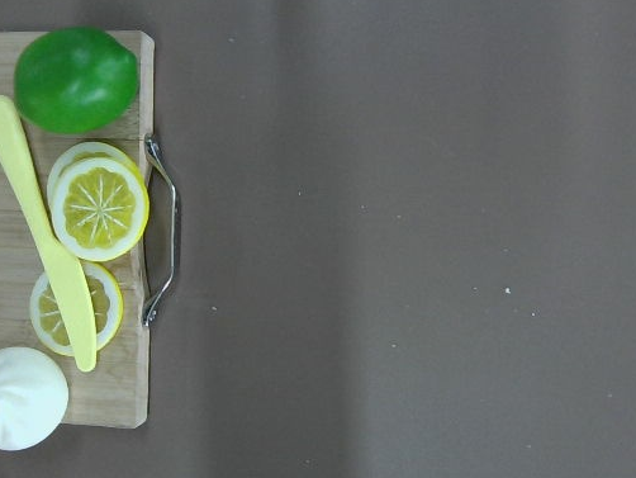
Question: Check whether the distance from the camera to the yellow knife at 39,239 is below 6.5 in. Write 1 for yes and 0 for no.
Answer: 0

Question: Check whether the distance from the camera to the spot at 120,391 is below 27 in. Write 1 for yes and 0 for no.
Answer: 1

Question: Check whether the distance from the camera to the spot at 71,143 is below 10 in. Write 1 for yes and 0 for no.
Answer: 0

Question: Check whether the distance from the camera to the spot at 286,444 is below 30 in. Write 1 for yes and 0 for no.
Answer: 1

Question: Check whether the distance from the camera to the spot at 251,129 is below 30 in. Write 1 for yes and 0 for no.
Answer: 1

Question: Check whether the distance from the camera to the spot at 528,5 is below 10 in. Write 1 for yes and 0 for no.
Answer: 0

